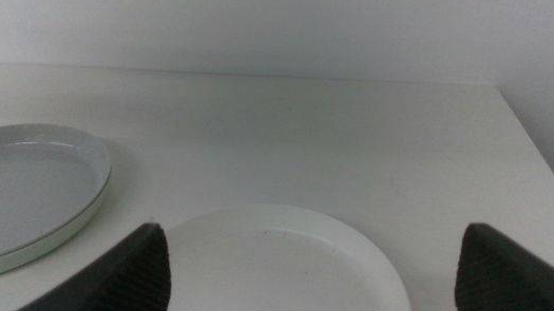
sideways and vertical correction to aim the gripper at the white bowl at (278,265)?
Left 13 mm; down 130 mm.
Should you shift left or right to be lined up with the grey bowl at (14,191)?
Left.
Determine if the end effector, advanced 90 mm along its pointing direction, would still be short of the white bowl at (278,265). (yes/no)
Yes.
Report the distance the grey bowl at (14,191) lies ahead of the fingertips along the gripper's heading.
258 mm.
